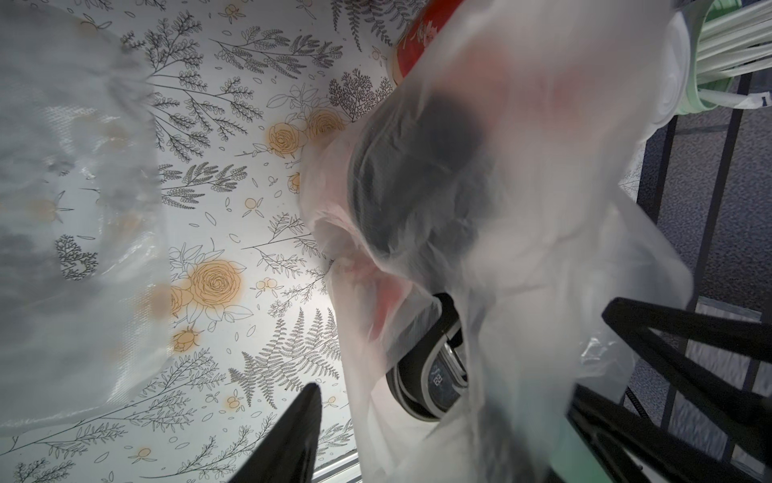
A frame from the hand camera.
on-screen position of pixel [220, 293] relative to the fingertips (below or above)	Above
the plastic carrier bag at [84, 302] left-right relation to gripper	Left
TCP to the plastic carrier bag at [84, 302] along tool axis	4in
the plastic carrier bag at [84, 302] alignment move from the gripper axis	Left 10in; down 2in
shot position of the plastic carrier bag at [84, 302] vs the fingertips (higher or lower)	Higher
